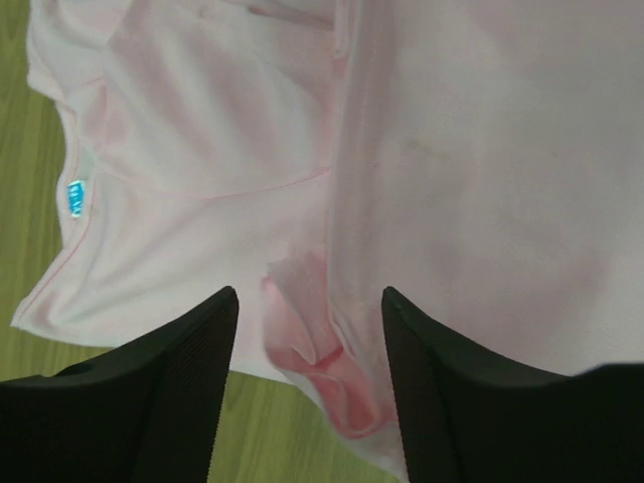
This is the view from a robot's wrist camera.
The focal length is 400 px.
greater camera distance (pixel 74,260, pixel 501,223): Pixel 74,260
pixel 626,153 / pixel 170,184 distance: 22.3 centimeters
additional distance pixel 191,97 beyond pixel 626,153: 7.8 centimeters
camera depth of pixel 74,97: 25.0 centimeters
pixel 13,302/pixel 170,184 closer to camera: Pixel 170,184
